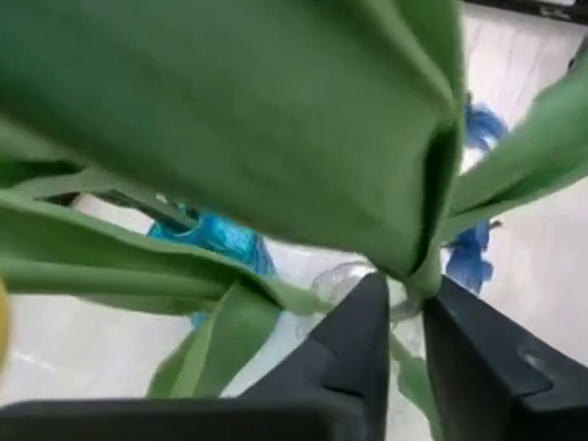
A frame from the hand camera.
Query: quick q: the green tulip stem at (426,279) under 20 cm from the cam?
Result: Yes
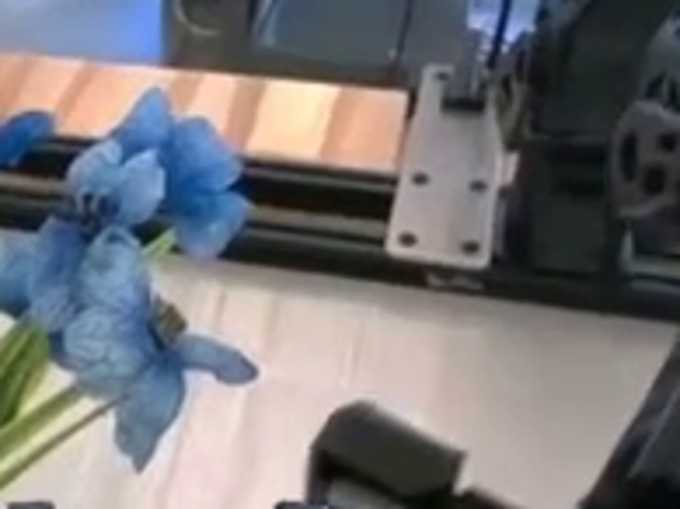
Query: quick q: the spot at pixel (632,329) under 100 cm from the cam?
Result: Yes
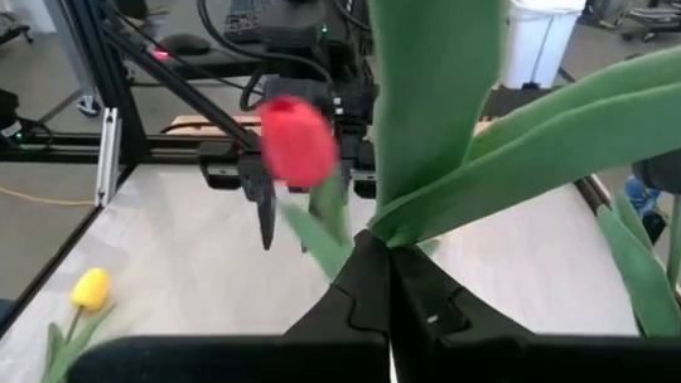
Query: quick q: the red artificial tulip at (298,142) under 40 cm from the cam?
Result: Yes
